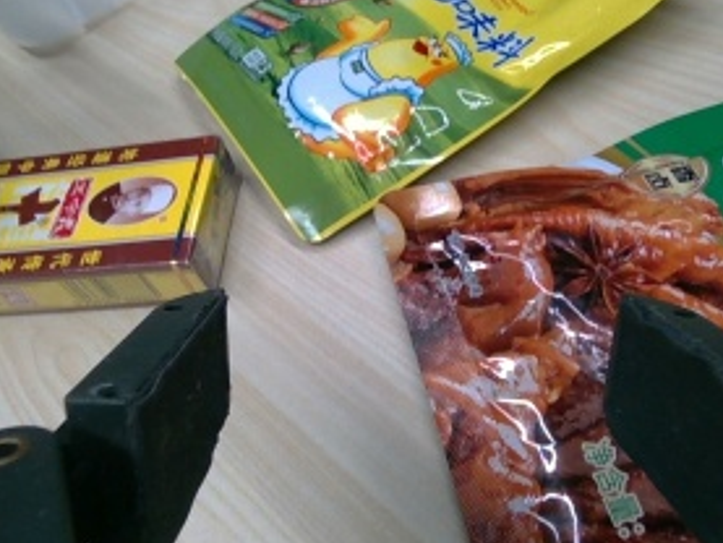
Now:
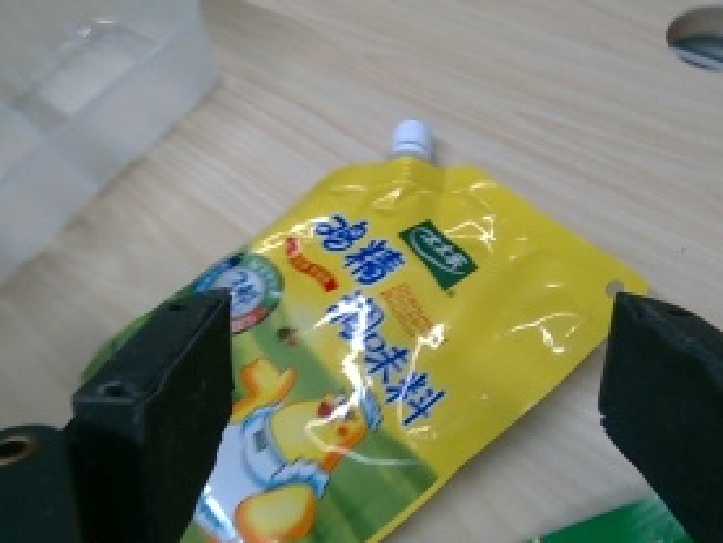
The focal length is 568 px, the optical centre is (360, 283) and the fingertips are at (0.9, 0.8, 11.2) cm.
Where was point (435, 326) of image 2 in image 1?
[522, 4]
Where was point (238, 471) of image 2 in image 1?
[337, 89]
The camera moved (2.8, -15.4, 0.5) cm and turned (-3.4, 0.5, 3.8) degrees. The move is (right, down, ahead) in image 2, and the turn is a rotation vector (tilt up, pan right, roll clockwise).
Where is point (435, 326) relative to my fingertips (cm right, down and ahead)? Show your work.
Same point in image 1: (522, 4)
Lens distortion: small
Corrected for the turn = (522, 4) rotated by (3.4, -0.5, -3.8) degrees = (501, -49)
Shift in y = -49 - 326 = -375 px
Pixels from centre = -49 - 283 = -332 px
Depth = (focal length * move down - pixels from centre * move ahead) / shift = (568 * (-15.4) - (-332) * 0.5) / (-375) = (-8747.2 - (-166)) / (-375) = -8581.2 / (-375) = 22.9 cm
Right of the camera = (x - centre x) * depth / focal length = (435 - 360) * 22.9 / 568 = 3.0 cm
Down from the camera = (y - centre y) * depth / focal length = (326 - 283) * 22.9 / 568 = 1.7 cm
From the fingertips = (right, down, depth) - fingertips = (3.0, 1.7, 22.9) - (0.9, 0.8, 11.2) = (2.1, 0.9, 11.7) cm
Would closing now pinch that exact spot? no
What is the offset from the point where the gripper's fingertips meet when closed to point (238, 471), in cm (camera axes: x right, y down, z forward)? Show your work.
Same point in image 1: (337, 89)
Lens distortion: small
Corrected for the turn = (337, 89) rotated by (3.4, -0.5, -3.8) degrees = (317, 53)
Shift in y = 53 - 471 = -418 px
Pixels from centre = 53 - 283 = -230 px
Depth = (focal length * move down - pixels from centre * move ahead) / shift = (568 * (-15.4) - (-230) * 0.5) / (-418) = (-8747.2 - (-115)) / (-418) = -8632.2 / (-418) = 20.7 cm
Right of the camera = (x - centre x) * depth / focal length = (238 - 360) * 20.7 / 568 = -4.4 cm
Down from the camera = (y - centre y) * depth / focal length = (471 - 283) * 20.7 / 568 = 6.9 cm
From the fingertips = (right, down, depth) - fingertips = (-4.4, 6.9, 20.7) - (0.9, 0.8, 11.2) = (-5.3, 6.1, 9.5) cm
Would closing now pinch that exact spot? no
